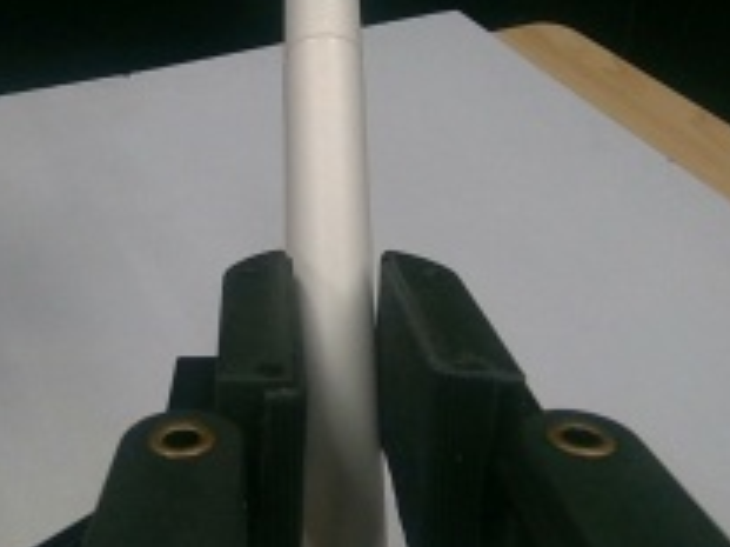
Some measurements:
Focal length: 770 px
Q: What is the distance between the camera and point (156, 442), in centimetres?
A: 6.5 centimetres
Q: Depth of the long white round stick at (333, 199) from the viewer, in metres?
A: 0.093 metres
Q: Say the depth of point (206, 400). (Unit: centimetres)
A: 7.8 centimetres
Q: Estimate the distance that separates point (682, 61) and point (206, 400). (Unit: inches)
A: 65.4 inches
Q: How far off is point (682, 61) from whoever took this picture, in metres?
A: 1.563 metres
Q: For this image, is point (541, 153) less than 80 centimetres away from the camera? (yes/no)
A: Yes
